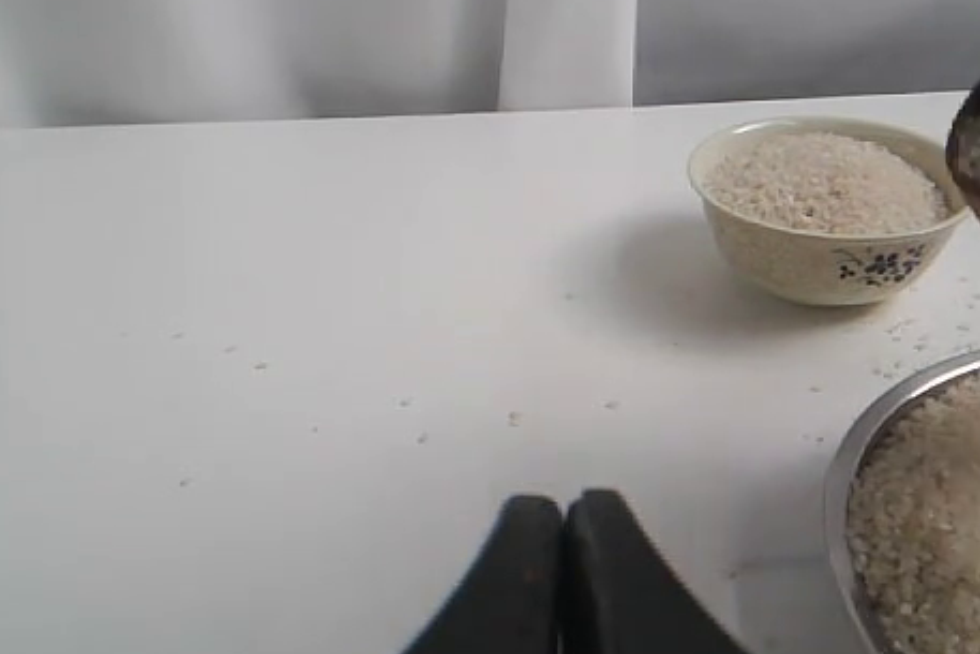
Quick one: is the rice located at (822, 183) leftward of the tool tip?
No

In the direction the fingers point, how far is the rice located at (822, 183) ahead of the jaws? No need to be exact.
38cm

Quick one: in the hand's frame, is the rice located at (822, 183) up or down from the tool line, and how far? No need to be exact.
4cm down

